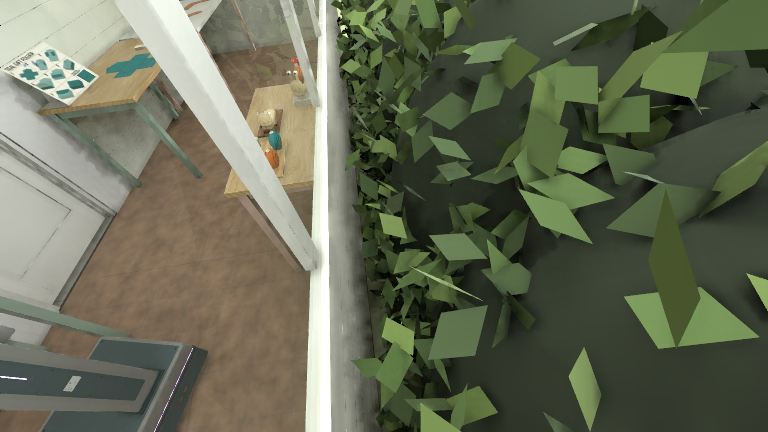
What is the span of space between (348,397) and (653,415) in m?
0.610

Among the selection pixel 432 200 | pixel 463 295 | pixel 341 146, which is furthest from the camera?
pixel 341 146

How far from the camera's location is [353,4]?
199.8 centimetres

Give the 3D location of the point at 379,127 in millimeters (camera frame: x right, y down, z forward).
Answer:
(-20, -395, 1203)

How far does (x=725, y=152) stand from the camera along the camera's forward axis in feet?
1.088

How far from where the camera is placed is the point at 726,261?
0.261 meters

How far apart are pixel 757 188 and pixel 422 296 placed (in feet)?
2.434

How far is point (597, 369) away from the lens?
328 mm

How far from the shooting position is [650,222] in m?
0.320

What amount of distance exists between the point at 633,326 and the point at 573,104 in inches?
15.30

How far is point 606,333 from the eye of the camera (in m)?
0.330

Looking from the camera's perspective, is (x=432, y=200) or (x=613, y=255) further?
(x=432, y=200)

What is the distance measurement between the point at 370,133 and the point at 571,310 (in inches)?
49.52

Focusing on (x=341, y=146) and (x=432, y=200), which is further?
(x=341, y=146)

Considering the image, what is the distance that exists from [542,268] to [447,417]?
0.424 metres

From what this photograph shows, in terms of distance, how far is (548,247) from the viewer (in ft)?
1.555

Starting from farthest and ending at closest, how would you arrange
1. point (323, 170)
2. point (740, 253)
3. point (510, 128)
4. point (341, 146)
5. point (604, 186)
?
point (341, 146) > point (323, 170) > point (510, 128) > point (604, 186) > point (740, 253)

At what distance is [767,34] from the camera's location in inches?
8.52

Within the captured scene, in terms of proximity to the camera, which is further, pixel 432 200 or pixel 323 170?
pixel 323 170

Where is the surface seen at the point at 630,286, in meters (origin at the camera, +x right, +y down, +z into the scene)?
(0.294, 0.084, 0.321)

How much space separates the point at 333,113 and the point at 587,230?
1.220 metres

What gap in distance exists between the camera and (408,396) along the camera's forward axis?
0.687 m

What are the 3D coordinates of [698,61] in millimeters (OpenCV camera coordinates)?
(460, -226, 395)
